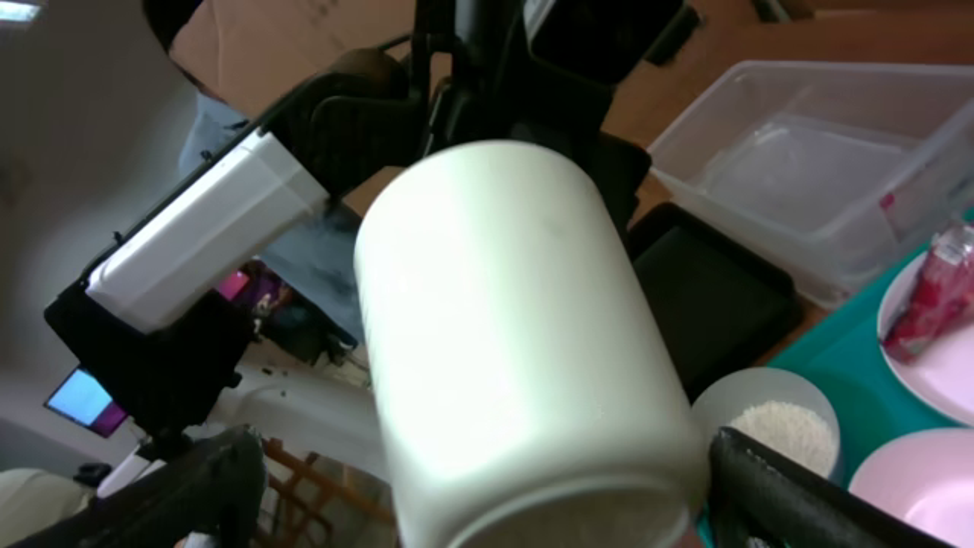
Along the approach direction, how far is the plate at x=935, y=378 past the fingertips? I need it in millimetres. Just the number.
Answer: 225
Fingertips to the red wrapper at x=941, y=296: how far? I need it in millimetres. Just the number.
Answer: 441
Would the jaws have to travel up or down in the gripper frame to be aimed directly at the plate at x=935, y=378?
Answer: down
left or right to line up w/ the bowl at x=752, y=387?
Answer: right
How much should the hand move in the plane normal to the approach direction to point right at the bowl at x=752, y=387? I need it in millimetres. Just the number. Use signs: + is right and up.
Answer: (+233, -198)
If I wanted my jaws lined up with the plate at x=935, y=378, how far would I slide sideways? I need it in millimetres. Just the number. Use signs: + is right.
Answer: +331
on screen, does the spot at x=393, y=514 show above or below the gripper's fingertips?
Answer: below
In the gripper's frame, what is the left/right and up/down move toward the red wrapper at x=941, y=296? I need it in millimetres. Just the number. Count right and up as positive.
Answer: (+344, -98)
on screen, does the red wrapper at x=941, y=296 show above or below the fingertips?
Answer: above
